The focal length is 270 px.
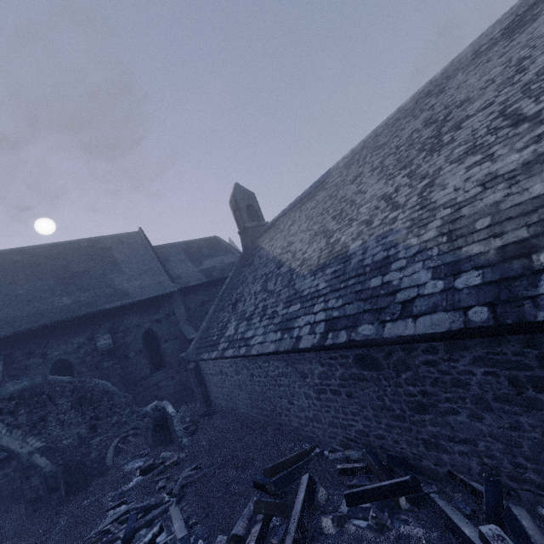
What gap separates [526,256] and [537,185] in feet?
3.91

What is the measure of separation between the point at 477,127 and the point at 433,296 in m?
4.04

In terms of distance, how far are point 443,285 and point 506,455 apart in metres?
2.40

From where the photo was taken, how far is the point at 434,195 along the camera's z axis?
550cm

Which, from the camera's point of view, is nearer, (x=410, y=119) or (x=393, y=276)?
(x=393, y=276)

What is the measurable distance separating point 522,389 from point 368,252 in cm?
367

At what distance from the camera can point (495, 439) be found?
3.74 metres

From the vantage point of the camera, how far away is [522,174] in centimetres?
411

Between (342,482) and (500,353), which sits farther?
(342,482)

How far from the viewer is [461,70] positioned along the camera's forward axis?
782 cm

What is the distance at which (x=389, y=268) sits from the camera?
546cm

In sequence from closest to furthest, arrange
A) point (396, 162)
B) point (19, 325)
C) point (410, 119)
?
point (396, 162) → point (410, 119) → point (19, 325)

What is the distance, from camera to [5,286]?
1516 centimetres

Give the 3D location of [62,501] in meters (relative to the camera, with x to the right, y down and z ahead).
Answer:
(-6.97, 7.65, 9.05)

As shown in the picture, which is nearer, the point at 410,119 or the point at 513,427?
the point at 513,427

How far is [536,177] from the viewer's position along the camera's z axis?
3891 millimetres

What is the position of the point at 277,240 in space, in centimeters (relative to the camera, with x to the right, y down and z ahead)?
(27, -153, 1341)

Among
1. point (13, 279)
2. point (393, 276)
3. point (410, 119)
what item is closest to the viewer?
point (393, 276)

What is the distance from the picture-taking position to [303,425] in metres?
7.64

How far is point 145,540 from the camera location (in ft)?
19.8

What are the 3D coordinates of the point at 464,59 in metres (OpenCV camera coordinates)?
(5.61, -6.21, 7.93)

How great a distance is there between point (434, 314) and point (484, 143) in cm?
367

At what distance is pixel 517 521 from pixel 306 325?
4.50m
